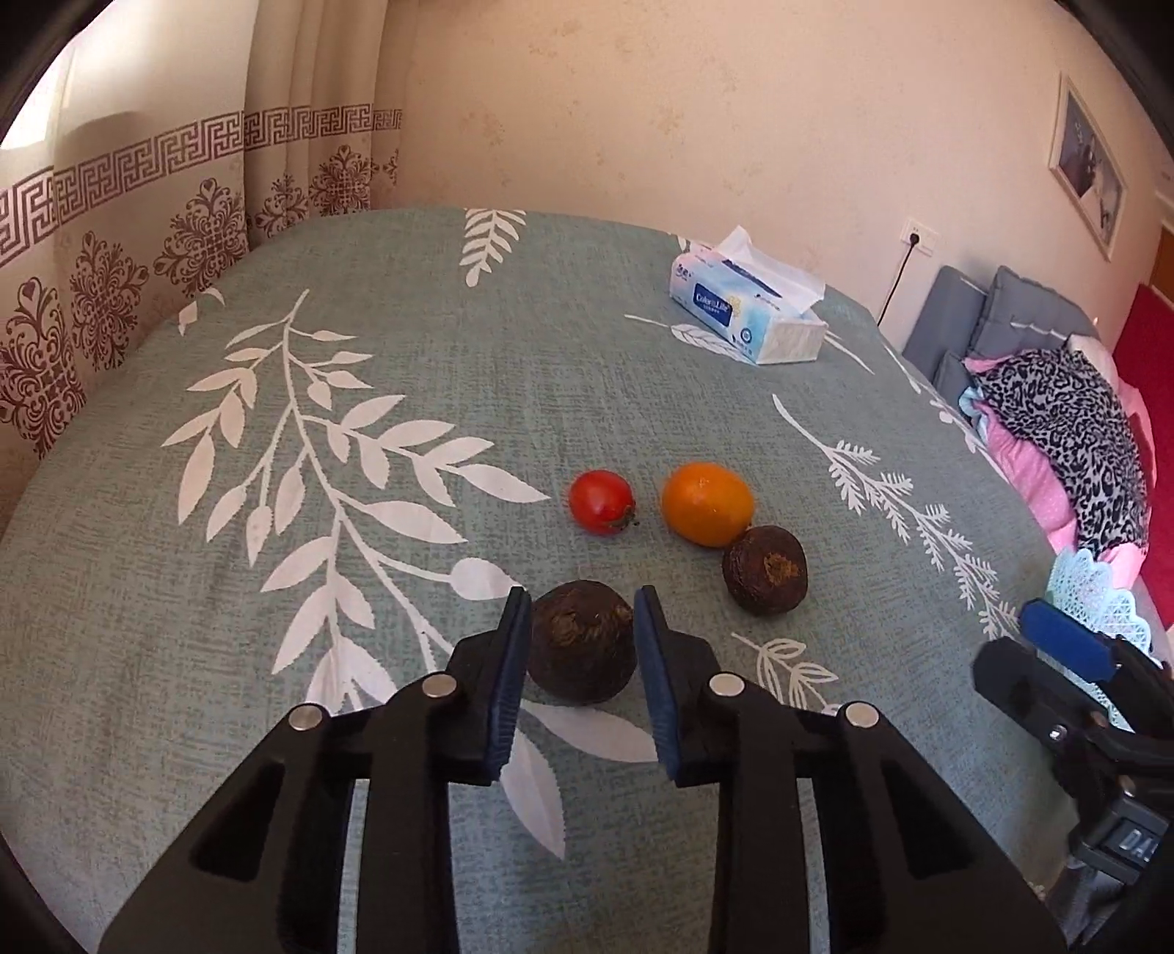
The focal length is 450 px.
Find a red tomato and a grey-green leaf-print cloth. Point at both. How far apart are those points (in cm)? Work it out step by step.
Red tomato: pixel (601, 502), depth ≈ 18.6 cm
Grey-green leaf-print cloth: pixel (367, 514), depth ≈ 18.0 cm
Difference in the image plane ≈ 10.1 cm
Depth difference = 18.6 - 18.0 = 0.6 cm
Total distance = sqrt(difference in the image plane^2 + depth difference^2) = sqrt(10.1^2 + 0.6^2) = 10.1 cm
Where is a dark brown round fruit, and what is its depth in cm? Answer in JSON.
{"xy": [581, 642], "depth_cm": 13.3}
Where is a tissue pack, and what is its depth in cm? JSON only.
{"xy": [745, 304], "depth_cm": 32.2}
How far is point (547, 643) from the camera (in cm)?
13.4
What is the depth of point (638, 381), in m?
0.280
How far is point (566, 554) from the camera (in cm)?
18.6
